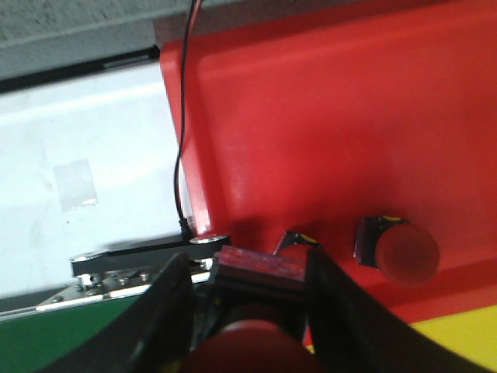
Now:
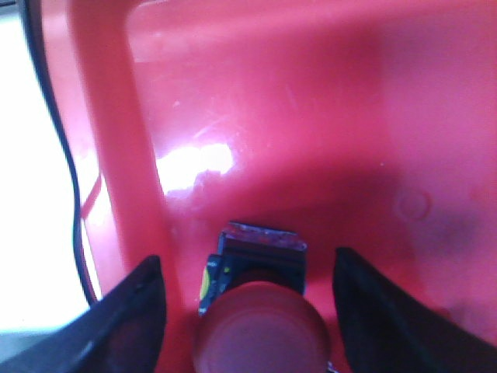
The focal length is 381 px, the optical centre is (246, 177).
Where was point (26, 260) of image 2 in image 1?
[141, 196]
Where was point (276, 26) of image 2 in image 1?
[276, 61]
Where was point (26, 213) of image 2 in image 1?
[142, 168]
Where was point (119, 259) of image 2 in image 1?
[200, 178]
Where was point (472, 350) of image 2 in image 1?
on the gripper
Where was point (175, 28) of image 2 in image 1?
[224, 65]
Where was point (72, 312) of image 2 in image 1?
[166, 226]
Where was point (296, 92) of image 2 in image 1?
[289, 94]
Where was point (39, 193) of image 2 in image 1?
[150, 156]
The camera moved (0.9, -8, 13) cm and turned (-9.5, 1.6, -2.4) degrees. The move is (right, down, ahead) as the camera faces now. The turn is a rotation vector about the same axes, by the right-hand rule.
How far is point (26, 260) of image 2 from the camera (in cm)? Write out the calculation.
Match in image 1: (141, 196)
Lens distortion: small
Corrected for the turn = (141, 196) rotated by (9.5, -1.6, 2.4) degrees = (129, 128)
Disparity in y = 128 - 260 = -132 px
Pixels from centre = 128 - 177 = -49 px
Depth = (focal length * move down - pixels from centre * move ahead) / disparity = (381 * (-8) - (-49) * 13) / (-132) = (-3048 - (-637)) / (-132) = -2411 / (-132) = 18.3 cm
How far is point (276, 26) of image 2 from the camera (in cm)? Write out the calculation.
Match in image 1: (276, 61)
Lens distortion: small
Corrected for the turn = (276, 61) rotated by (9.5, -1.6, 2.4) degrees = (273, -11)
Disparity in y = -11 - 26 = -37 px
Pixels from centre = -11 - 177 = -188 px
Depth = (focal length * move down - pixels from centre * move ahead) / disparity = (381 * (-8) - (-188) * 13) / (-37) = (-3048 - (-2444)) / (-37) = -604 / (-37) = 16.3 cm
